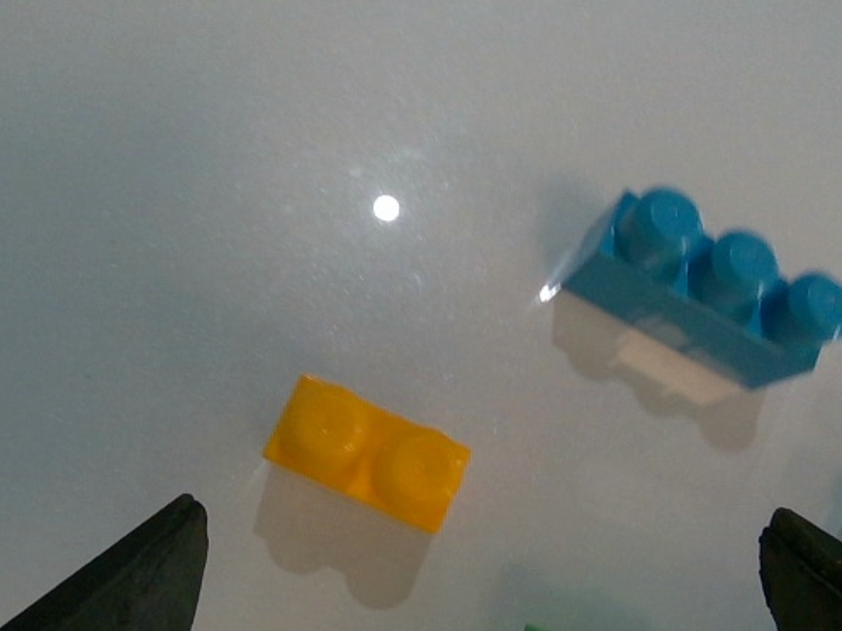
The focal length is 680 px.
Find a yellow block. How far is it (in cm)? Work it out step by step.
Location: (338, 440)
Opposite edges: (283, 413), (455, 492)
Size in the image = √((455 - 283)² + (492 - 413)²) = 189 px
True size ≈ 5.7 cm
Distance from the camera = focal length · true size / size in the image = 680 · 5.7 / 189 = 20.5 cm
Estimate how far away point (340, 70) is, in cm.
30.0
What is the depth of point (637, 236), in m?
0.238
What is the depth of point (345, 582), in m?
0.247
